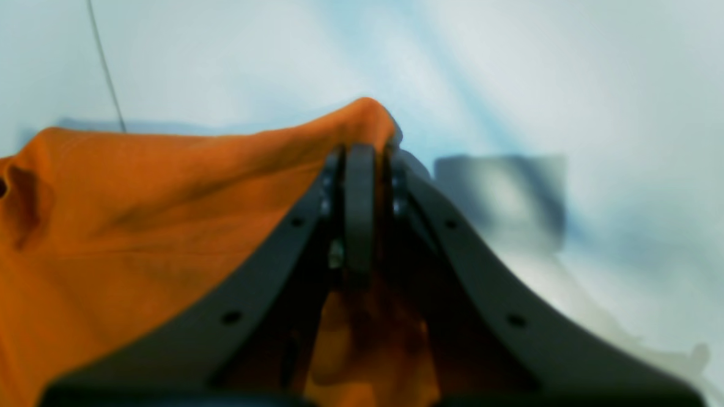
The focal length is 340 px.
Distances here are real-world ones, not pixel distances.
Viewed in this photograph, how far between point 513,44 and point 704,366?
12.0 centimetres

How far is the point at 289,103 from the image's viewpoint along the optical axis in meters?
0.114

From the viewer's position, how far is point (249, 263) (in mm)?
72

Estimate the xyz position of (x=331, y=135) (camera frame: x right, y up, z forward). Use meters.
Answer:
(-0.010, 0.022, 0.111)

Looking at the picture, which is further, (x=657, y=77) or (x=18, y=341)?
(x=18, y=341)

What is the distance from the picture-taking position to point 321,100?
112 millimetres

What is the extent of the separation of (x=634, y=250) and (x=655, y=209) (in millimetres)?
14

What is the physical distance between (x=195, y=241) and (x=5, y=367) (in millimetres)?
118

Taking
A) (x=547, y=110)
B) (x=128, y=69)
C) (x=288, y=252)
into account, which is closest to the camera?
(x=288, y=252)

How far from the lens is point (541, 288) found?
0.360 ft

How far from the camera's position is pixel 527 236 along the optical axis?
10.7 centimetres

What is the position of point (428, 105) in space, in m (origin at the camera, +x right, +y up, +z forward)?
(0.021, 0.031, 0.105)

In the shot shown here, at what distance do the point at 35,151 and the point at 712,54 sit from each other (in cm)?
22.9

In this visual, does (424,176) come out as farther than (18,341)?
No

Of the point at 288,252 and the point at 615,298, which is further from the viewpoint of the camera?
the point at 615,298

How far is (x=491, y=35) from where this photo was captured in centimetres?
9.7

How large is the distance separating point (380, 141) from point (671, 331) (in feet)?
0.369

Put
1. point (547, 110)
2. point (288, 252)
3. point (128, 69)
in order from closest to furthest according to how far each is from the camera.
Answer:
point (288, 252), point (547, 110), point (128, 69)

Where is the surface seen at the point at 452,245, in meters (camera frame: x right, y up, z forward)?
(0.020, -0.009, 0.075)

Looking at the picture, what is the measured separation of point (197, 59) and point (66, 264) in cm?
10.1

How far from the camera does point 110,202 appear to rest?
126mm

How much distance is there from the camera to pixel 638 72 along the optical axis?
91mm

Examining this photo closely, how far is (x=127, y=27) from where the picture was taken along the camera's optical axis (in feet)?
0.395
